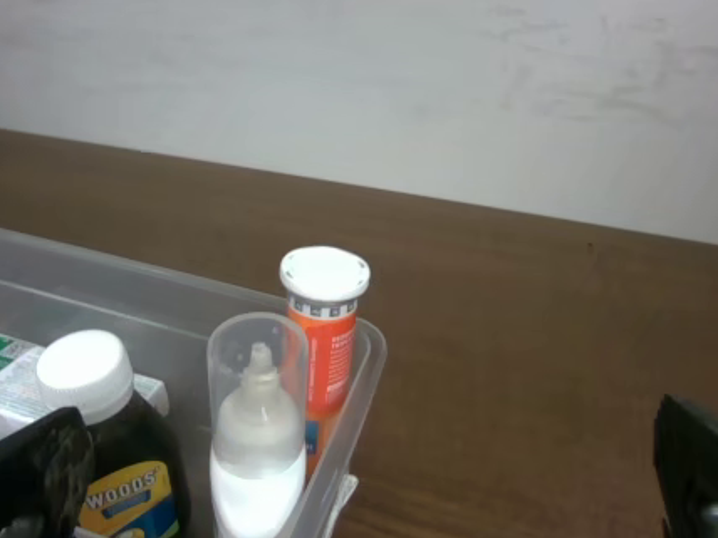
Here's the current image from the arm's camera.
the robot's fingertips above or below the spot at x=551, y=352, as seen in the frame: below
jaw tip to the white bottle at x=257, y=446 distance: 83 mm
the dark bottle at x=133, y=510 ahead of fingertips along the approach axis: 75 mm
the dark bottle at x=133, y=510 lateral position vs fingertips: left 85 mm
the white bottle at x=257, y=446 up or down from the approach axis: down
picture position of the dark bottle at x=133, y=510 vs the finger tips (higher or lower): lower
